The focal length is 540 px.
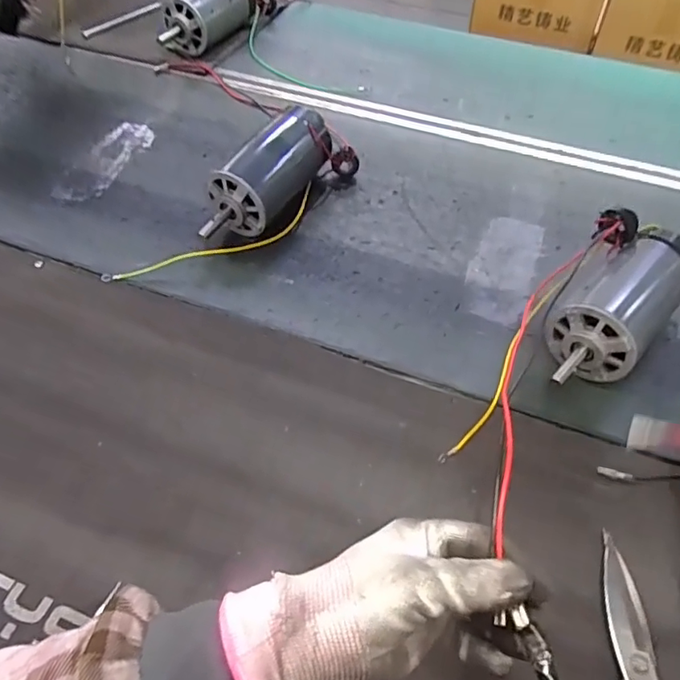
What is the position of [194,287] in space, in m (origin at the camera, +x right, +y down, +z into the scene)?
(-0.152, -0.055, 0.567)

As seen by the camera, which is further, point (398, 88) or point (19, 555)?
point (398, 88)

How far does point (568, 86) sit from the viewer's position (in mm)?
795

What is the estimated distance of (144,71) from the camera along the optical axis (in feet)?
2.789

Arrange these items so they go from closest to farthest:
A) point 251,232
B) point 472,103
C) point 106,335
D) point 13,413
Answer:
point 13,413 → point 106,335 → point 251,232 → point 472,103

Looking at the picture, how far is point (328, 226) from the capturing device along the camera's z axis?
2.093 feet

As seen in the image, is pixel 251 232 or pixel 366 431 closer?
pixel 366 431

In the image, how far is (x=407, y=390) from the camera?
0.484 meters

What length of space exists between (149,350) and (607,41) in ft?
3.646

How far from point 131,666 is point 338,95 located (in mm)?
769

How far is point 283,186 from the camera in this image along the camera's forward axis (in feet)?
1.989

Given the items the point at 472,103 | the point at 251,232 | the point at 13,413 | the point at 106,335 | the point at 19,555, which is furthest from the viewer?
the point at 472,103

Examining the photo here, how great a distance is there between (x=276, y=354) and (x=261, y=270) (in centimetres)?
12.3

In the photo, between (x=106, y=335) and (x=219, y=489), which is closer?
(x=219, y=489)

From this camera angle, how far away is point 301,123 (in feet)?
2.071

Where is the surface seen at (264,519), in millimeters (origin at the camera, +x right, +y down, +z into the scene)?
(-59, 141, 417)

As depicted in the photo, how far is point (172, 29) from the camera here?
2.727 ft

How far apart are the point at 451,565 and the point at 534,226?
479 mm

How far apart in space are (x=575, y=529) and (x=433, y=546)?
179 mm

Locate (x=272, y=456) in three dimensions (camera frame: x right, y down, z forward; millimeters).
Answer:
(-56, 98, 449)

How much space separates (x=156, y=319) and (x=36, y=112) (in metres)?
0.503

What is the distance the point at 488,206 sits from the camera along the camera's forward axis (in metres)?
0.659

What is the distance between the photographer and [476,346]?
0.522m
